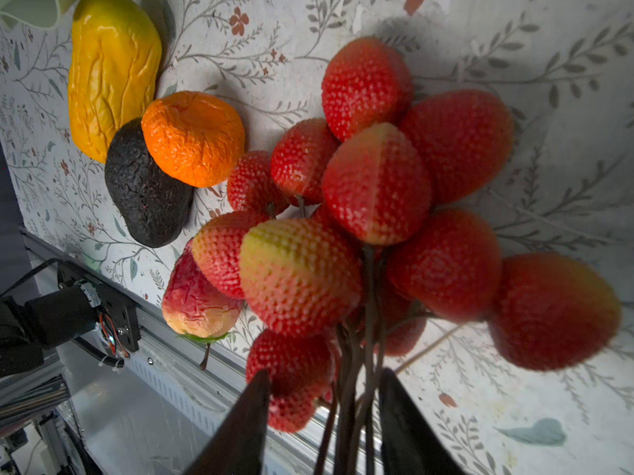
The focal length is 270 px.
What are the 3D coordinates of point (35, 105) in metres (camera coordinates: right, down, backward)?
(-0.352, -0.155, -0.343)

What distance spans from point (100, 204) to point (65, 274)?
192 millimetres

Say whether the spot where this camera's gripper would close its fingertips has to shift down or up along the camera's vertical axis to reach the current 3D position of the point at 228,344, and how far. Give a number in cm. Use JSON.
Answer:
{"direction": "down", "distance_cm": 4.2}

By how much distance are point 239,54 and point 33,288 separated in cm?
70.3

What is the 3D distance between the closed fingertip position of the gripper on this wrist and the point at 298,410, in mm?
16

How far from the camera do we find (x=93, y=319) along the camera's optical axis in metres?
0.367

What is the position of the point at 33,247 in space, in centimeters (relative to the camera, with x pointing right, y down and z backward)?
(-53.2, 1.7, -51.9)

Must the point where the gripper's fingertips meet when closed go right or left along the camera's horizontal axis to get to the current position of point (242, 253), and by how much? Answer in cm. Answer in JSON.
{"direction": "left", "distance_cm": 2.6}

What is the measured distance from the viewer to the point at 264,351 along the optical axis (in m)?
0.106

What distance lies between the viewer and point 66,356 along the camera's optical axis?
1.942 feet

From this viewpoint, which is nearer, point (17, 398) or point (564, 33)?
point (564, 33)

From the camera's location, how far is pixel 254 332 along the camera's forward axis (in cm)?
22.3

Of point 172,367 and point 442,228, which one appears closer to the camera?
point 442,228

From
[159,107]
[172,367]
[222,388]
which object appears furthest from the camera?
[172,367]

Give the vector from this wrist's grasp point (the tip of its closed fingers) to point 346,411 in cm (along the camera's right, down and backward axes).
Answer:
(0.8, 0.4, 0.8)

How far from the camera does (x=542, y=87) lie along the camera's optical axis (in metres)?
0.094

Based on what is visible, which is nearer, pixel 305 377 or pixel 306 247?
pixel 306 247

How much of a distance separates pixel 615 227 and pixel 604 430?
82mm

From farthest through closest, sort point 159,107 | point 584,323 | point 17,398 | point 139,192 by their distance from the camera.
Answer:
point 17,398 > point 139,192 > point 159,107 > point 584,323

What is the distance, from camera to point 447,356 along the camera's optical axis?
0.139 m

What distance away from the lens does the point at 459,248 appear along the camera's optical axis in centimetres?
8.2

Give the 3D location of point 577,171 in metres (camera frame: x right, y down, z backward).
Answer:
(0.096, -0.023, -0.095)

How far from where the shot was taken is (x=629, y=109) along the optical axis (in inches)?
3.31

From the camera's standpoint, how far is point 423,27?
109mm

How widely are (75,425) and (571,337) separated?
1.024 m

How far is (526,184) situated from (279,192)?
0.109m

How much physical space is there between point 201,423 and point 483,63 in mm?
386
